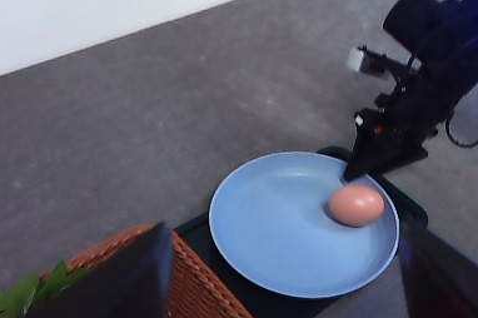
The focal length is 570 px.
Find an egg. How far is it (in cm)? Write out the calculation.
Pixel: (354, 204)
Opposite edges: (327, 205), (383, 205)
Size in pixels = 383 - 327 = 56 px
Real size ≈ 6.2 cm
Depth = focal length * real size / size in pixels = 570 * 6.2 / 56 = 63.1 cm
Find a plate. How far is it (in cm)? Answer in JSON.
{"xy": [273, 230], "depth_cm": 61.7}
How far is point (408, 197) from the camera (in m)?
0.676
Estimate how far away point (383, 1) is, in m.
1.093
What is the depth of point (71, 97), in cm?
79.3
